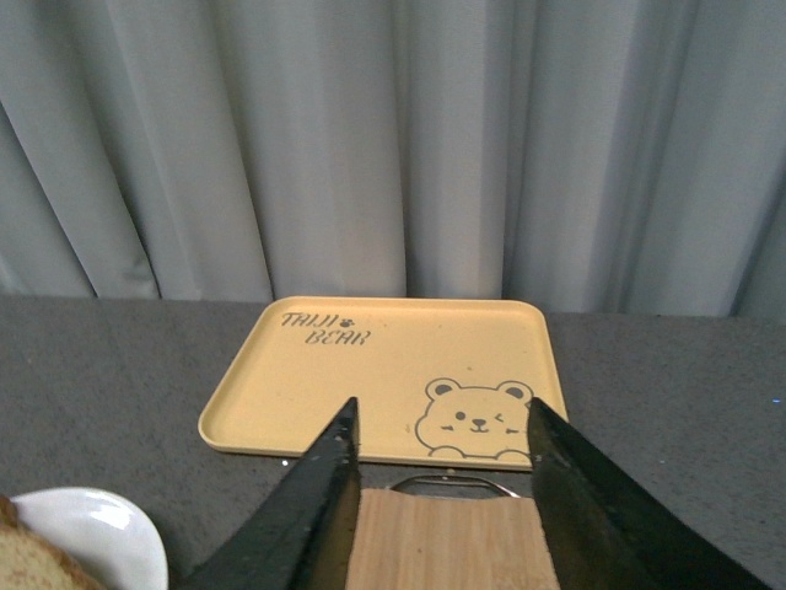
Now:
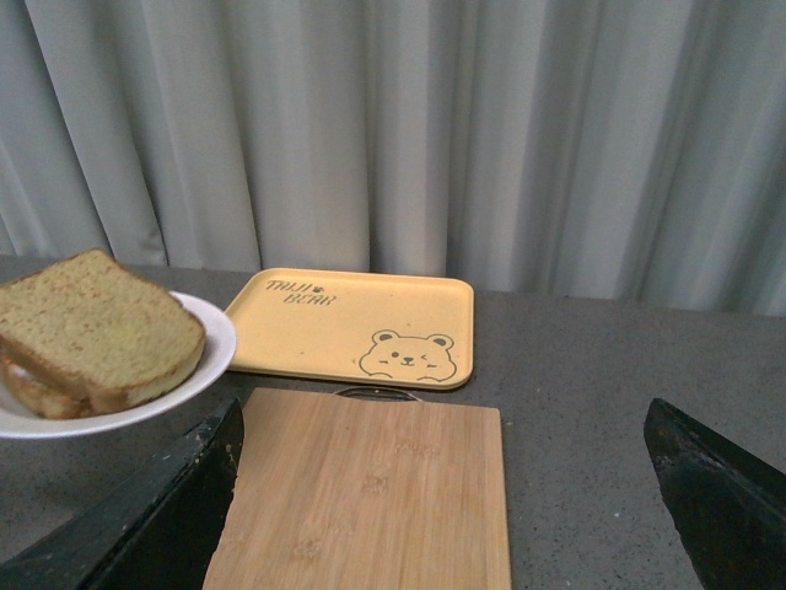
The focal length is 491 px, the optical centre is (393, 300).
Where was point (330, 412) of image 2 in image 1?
[391, 522]
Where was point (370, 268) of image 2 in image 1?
[408, 291]
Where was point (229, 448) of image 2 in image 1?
on the gripper
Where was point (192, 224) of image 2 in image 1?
[185, 249]
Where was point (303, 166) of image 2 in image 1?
[322, 170]
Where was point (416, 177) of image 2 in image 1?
[468, 177]
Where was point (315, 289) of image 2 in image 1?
[342, 322]
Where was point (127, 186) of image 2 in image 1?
[100, 206]
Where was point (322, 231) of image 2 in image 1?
[348, 250]
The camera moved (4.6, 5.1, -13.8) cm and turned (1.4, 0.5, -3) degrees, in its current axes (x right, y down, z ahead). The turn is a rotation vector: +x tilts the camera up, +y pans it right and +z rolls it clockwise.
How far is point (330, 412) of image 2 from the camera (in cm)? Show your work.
In image 1: (391, 522)
Lens distortion: small
Corrected for the turn = (391, 522) rotated by (-1.4, -0.5, 3) degrees = (375, 536)
Disparity in y = 536 - 412 = 124 px
Pixels from centre = 536 - 300 = 236 px
Depth = (focal length * move down - pixels from centre * move ahead) / disparity = (491 * 5.1 - 236 * (-13.8)) / 124 = (2504.1 - (-3256.8)) / 124 = 5760.9 / 124 = 46.5 cm
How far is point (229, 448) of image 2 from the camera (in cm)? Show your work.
In image 1: it moves with the camera, so can't triangulate
Estimated depth: about 9.1 cm
